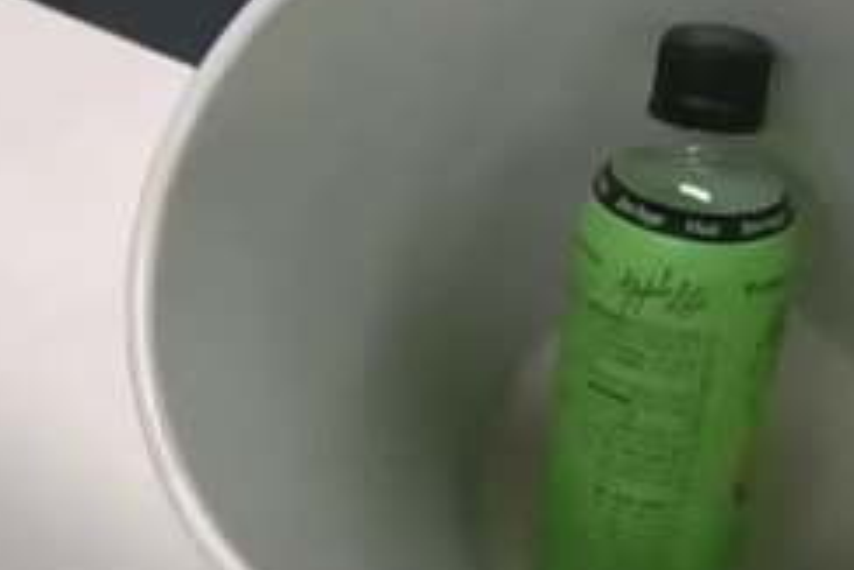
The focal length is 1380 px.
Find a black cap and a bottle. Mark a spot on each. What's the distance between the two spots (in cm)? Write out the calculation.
Black cap: at (691, 78), depth ≈ 35.3 cm
Bottle: at (680, 295), depth ≈ 36.1 cm
Gap across the image ≈ 5.5 cm
Depth gap = 36.1 − 35.3 = 0.8 cm
Straight-line distance = √(gap across the image² + depth gap²) = √(5.5² + 0.8²) = 5.6 cm
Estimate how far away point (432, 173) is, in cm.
40.3
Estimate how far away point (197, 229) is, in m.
0.321
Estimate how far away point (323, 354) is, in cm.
38.4
